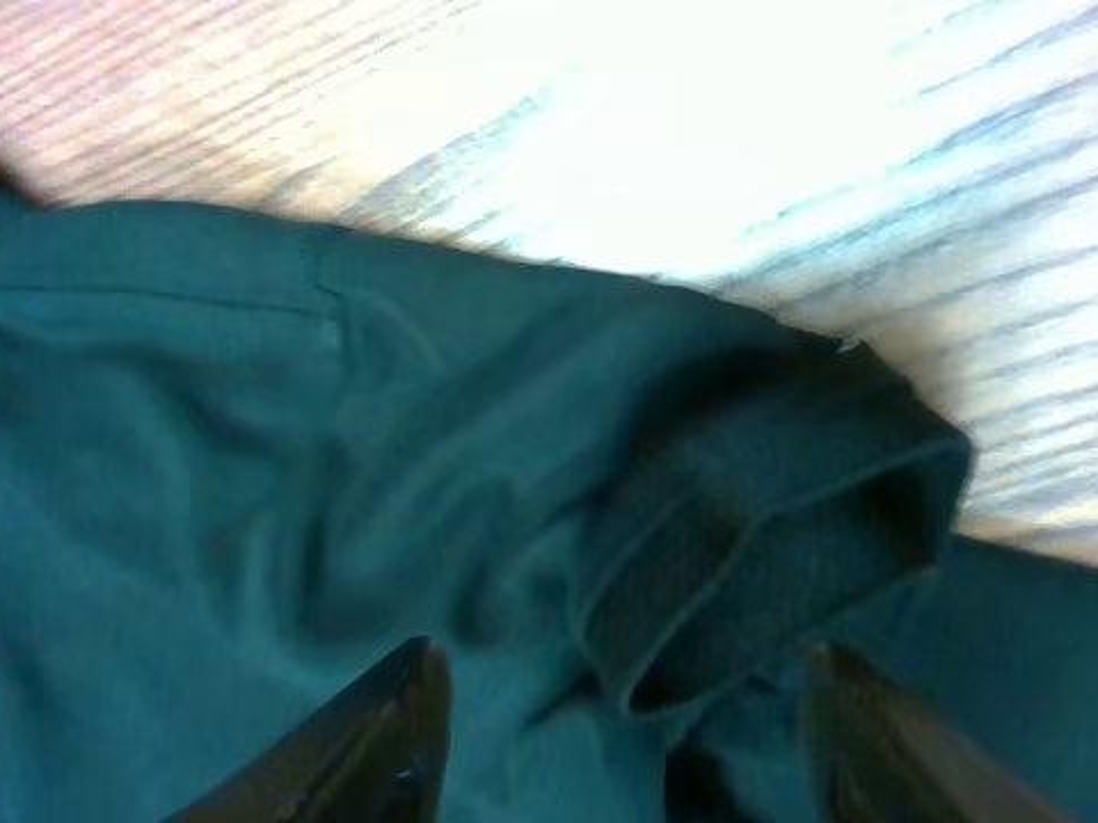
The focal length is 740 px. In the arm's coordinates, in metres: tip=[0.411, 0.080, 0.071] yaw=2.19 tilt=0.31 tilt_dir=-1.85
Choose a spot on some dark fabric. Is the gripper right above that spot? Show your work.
Dark fabric: pixel (291, 444)
Going straight down, the gripper lands at: (676, 536)
Error right in the image ~ -0.104 m
Error up in the image ~ 0.005 m
Image right, in the arm's axes = (cos(yaw), sin(yaw)) = (cos(2.19), sin(2.19)) = (-0.580, 0.814)
Image up, in the arm's axes = (-sin(yaw), cos(yaw)) = (-0.814, -0.580)
Move = error right * image right + error up * image up = -0.104 * (-0.580, 0.814) + 0.005 * (-0.814, -0.580) = (0.056, -0.088) m
Goal = tip + move = (0.411, 0.080) + (0.056, -0.088) = (0.467, -0.008) m
Length of the move = sqrt(0.056**2 + (-0.088)**2) = 0.104 m
Lined up (within 0.02 m)? 0.104 >= 0.02, so no
